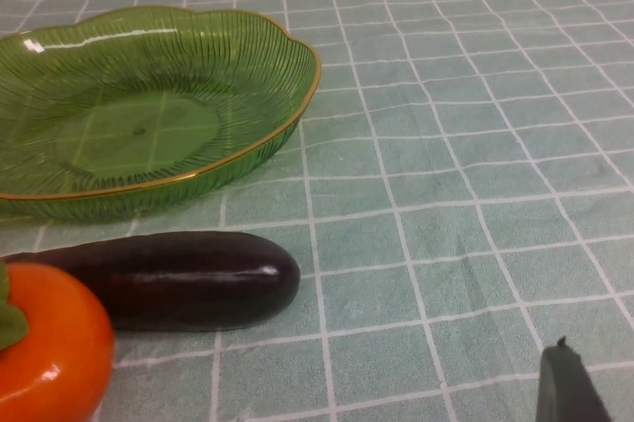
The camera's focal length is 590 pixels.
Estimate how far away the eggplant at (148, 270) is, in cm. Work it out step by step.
Real size ≈ 4.4 cm
Edges: (148, 234), (148, 331)
Size in pixels = 331 − 234 = 97 px
Distance from the camera = focal length × real size / size in pixels = 590 × 4.4 / 97 = 26.8 cm
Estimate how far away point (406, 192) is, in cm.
36.1
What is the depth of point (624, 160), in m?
0.39
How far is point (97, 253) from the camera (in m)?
0.27
